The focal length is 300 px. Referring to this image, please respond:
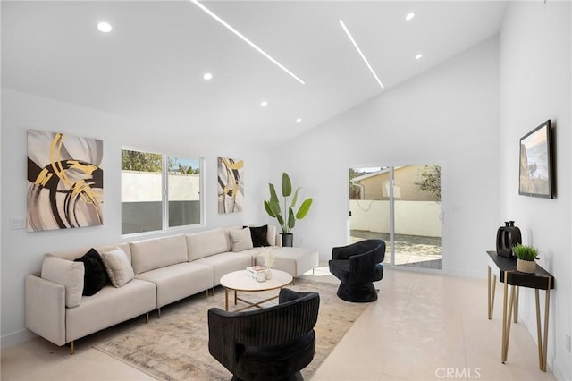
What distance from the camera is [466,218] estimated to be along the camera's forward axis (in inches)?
207

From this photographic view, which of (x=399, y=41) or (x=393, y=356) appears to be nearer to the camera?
(x=393, y=356)

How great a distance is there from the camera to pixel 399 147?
580cm

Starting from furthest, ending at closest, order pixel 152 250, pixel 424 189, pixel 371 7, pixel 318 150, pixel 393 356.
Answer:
1. pixel 318 150
2. pixel 424 189
3. pixel 152 250
4. pixel 371 7
5. pixel 393 356

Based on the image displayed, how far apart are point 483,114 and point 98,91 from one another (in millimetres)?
5726

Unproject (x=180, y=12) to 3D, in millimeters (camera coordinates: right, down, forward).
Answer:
(-945, -1592, 2701)

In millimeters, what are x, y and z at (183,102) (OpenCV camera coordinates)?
(-1411, -1214, 4172)

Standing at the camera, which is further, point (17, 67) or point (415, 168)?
point (415, 168)

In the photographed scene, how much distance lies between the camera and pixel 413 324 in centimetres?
339

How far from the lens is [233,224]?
611 centimetres

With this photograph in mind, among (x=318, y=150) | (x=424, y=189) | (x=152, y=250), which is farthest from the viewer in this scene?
(x=318, y=150)

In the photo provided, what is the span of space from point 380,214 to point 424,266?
1.23 m

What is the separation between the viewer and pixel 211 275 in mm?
4223

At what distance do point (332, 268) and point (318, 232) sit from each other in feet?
7.23

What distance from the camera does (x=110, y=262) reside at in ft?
11.0

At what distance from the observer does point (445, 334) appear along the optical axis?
123 inches

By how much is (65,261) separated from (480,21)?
6.13m

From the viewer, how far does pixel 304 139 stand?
675cm

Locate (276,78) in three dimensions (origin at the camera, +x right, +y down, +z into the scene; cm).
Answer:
(-13, -159, 430)

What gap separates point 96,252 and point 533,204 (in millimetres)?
4679

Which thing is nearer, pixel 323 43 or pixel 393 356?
pixel 393 356

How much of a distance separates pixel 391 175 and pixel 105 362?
5.15 m

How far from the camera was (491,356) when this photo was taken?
2732 millimetres
